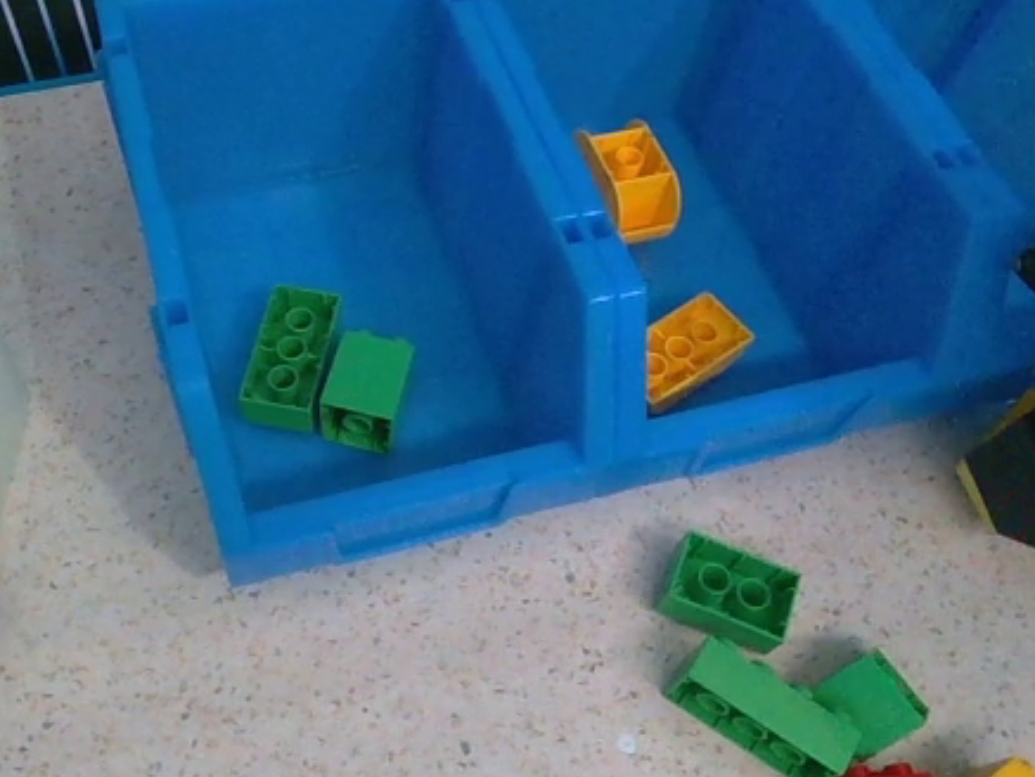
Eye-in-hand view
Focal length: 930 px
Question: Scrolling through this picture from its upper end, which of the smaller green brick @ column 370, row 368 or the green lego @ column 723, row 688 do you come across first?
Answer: the smaller green brick

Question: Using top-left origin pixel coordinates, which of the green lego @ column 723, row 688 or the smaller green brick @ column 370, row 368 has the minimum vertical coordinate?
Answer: the smaller green brick

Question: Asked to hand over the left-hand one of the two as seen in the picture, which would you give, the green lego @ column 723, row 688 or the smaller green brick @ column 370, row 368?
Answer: the smaller green brick

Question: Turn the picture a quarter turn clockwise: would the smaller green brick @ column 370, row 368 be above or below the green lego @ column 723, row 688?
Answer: above

